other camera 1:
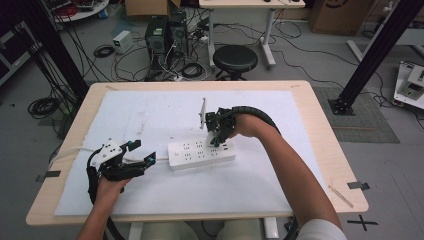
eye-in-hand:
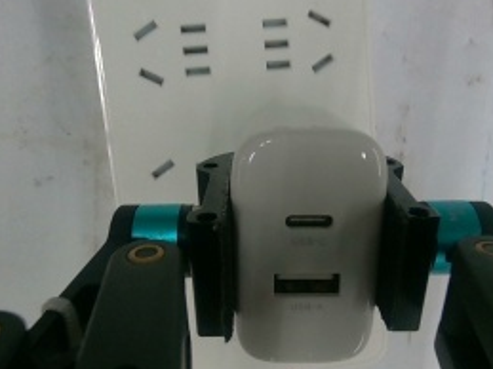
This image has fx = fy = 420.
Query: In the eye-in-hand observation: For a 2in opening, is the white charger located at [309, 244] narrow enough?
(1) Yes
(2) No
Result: 1
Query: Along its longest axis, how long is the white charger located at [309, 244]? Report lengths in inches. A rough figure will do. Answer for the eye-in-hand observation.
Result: 2in
